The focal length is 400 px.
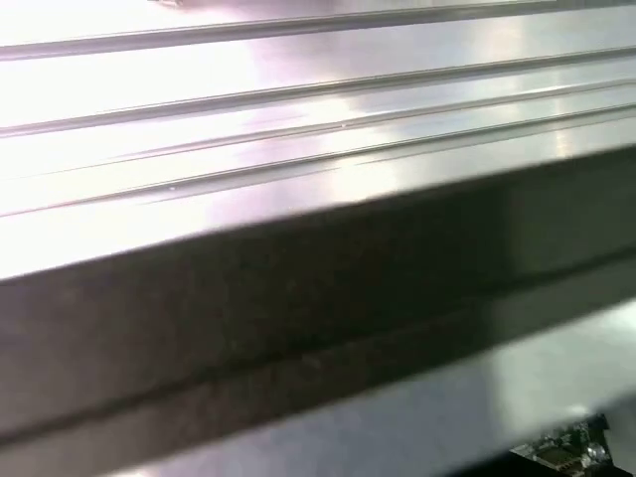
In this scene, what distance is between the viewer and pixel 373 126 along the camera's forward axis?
21.4 centimetres

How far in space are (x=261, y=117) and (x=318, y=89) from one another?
1.43 inches

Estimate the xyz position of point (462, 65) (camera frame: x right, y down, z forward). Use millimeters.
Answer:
(88, -108, 235)

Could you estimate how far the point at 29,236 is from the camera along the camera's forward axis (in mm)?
172

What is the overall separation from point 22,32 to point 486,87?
0.811ft

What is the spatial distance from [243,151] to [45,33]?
0.111 metres

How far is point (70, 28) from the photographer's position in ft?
0.631

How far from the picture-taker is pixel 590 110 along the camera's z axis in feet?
0.790

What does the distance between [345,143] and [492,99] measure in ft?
0.318

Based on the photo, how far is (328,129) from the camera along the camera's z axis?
0.686 feet

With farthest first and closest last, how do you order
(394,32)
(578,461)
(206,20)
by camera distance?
(394,32)
(206,20)
(578,461)

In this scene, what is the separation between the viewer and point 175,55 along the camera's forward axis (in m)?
0.202

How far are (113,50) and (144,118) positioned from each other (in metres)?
0.039

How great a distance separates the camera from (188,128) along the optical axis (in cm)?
19.6

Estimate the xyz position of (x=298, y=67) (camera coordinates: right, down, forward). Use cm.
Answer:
(-1.0, -9.7, 21.5)

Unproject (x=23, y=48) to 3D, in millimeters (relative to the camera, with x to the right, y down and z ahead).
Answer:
(-141, -94, 187)

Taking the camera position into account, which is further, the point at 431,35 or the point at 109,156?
the point at 431,35

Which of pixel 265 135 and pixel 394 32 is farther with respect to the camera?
pixel 394 32

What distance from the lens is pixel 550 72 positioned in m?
0.243

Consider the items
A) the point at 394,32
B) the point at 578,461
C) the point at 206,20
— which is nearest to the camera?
the point at 578,461

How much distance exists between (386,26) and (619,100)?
6.13 inches

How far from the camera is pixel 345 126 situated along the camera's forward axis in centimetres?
21.1

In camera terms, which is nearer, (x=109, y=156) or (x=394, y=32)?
(x=109, y=156)
